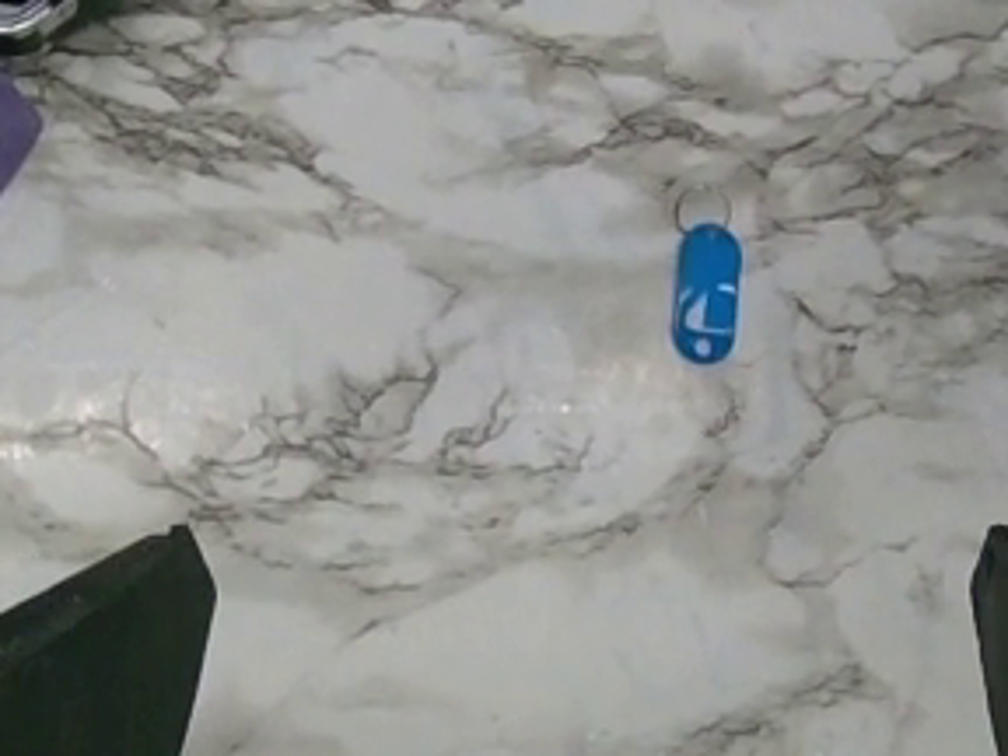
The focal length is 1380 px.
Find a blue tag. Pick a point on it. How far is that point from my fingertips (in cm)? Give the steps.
Where the fingertips would meet: pixel (587, 574), depth ≈ 14.9 cm
Blue tag: pixel (712, 264), depth ≈ 47.5 cm
Ahead = object depth - fingertip depth = 47.5 - 14.9 = 32.6 cm
Right of the fingertips ≈ 2.9 cm
Down from the fingertips ≈ -6.6 cm
Distance = sqrt(ahead^2 + right^2 + down^2) = sqrt(32.6^2 + 2.9^2 + (-6.6)^2) = 33.4 cm
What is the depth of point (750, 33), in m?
0.493
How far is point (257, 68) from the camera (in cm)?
44.0
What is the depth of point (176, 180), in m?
0.429
